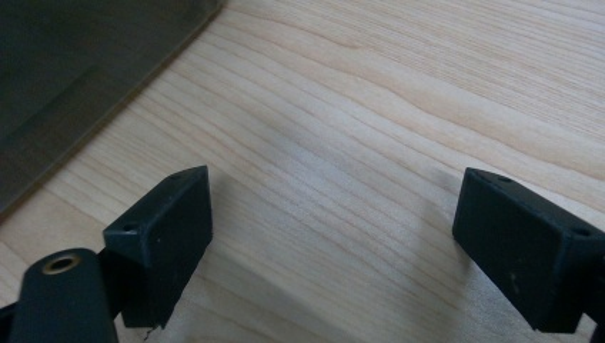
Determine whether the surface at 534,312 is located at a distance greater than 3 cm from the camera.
Yes.
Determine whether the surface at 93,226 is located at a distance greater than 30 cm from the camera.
No.
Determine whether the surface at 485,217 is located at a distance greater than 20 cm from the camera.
No.
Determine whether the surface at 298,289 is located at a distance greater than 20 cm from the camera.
No.
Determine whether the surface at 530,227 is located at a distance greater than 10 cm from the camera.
No.
